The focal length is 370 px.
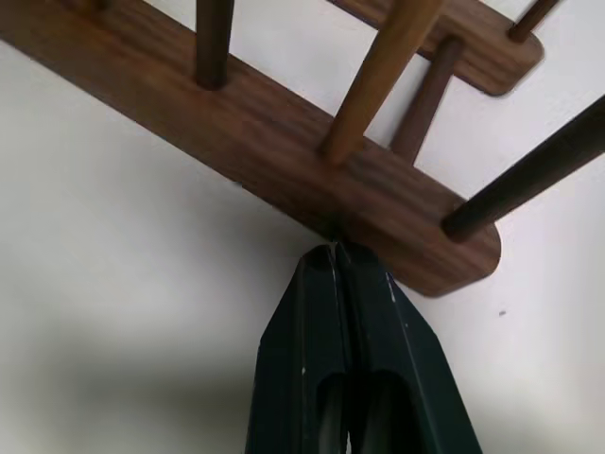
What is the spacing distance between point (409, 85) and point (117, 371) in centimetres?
14.4

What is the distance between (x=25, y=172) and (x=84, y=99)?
28mm

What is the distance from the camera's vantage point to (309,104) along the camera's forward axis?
0.103 meters

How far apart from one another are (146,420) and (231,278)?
0.038 meters

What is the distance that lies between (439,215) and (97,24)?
0.349 ft

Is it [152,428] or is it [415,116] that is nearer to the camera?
[152,428]

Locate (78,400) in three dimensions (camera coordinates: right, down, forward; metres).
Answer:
(-0.049, 0.038, 0.082)

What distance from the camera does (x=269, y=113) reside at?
0.102 metres

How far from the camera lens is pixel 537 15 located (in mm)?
144

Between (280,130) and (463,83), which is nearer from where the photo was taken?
(280,130)

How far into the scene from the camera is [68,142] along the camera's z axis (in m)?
0.103

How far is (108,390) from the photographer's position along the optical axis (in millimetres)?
84

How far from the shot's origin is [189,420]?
8.5cm

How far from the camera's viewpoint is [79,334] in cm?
8.7

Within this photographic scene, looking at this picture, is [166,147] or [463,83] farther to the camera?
[463,83]

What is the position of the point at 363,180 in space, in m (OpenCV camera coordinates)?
(0.017, -0.012, 0.098)

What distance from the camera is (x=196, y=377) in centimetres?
8.9

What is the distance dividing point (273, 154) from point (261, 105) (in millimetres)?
15

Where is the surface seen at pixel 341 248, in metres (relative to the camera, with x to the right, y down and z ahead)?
(0.010, 0.005, 0.085)

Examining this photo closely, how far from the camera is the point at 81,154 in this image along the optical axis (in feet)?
0.338

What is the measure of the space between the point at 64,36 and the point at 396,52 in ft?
0.291
